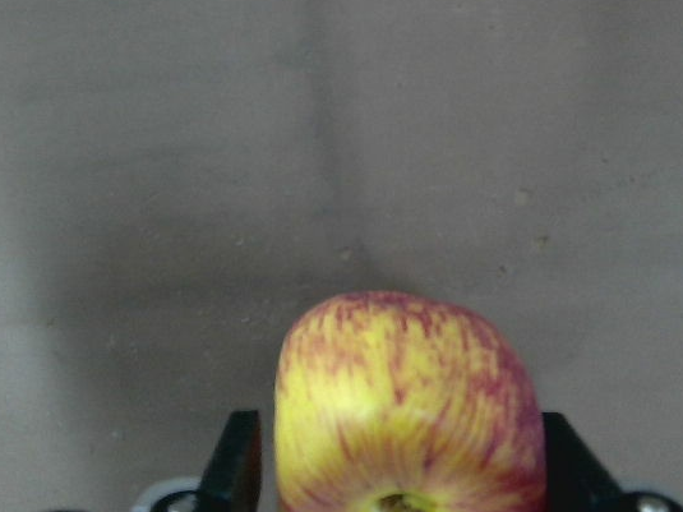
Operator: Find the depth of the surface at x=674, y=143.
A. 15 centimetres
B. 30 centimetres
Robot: A. 15 centimetres
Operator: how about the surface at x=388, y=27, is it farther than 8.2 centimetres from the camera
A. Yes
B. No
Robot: A. Yes
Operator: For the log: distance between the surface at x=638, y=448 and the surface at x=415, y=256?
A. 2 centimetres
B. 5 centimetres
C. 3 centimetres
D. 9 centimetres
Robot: D. 9 centimetres
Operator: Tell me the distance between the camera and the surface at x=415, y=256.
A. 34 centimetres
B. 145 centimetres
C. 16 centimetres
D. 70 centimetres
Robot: C. 16 centimetres
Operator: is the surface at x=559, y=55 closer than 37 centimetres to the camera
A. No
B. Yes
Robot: B. Yes
